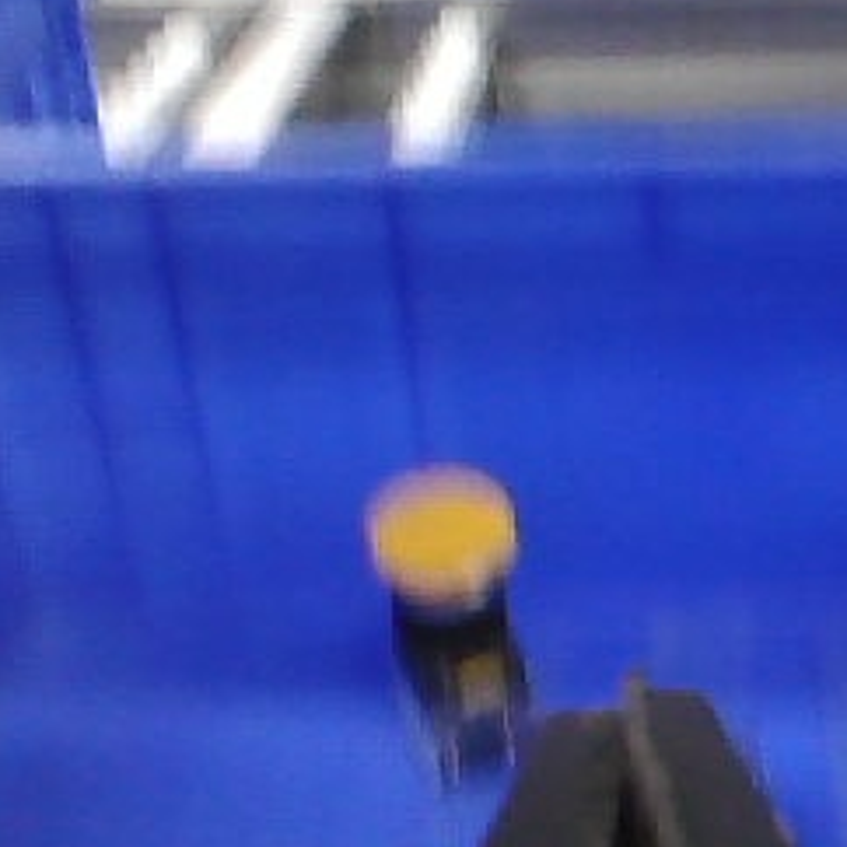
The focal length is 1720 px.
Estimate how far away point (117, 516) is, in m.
0.518
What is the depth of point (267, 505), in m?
0.512
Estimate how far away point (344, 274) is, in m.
0.470
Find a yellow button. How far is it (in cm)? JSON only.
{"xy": [442, 523], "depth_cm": 44.6}
